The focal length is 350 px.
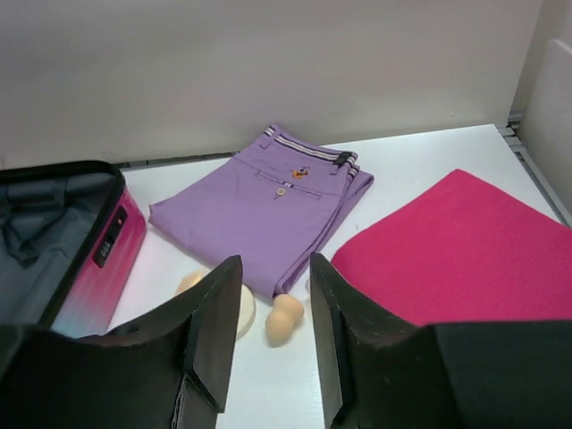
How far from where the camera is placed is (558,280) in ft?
1.238

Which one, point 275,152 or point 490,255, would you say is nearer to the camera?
point 490,255

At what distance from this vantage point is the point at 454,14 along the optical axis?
525 mm

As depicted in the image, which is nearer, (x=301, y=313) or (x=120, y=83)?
(x=301, y=313)

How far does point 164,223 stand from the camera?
22.40 inches

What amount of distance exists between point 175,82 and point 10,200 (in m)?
0.357

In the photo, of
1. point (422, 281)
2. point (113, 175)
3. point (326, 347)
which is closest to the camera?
point (326, 347)

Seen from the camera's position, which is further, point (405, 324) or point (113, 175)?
point (113, 175)

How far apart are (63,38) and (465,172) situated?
2.169ft

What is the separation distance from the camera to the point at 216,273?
121mm

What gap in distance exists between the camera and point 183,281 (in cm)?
49.6

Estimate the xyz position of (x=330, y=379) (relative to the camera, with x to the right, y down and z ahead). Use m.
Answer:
(0.010, 0.039, 0.085)

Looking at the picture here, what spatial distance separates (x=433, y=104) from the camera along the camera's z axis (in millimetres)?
624

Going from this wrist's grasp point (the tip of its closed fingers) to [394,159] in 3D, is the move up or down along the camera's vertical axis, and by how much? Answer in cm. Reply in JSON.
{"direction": "up", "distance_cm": 11.9}

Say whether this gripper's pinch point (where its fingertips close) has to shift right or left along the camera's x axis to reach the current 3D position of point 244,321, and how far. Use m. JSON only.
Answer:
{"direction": "left", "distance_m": 0.048}

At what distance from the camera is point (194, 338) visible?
0.077 m

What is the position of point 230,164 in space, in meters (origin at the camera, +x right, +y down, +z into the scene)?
(-0.105, -0.097, 0.645)

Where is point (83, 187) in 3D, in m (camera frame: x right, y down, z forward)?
(-0.336, -0.049, 0.576)

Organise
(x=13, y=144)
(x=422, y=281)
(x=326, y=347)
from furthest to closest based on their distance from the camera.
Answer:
(x=13, y=144), (x=422, y=281), (x=326, y=347)

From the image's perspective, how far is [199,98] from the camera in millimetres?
638

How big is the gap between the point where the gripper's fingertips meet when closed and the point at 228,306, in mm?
37

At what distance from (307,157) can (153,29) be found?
32.0 cm

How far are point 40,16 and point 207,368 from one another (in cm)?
67.8

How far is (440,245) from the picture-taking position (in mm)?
437

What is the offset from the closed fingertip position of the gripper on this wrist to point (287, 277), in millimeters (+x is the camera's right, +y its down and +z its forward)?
(5, 58, 302)

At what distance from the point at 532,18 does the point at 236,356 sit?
641 mm

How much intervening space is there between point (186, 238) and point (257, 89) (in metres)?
0.288
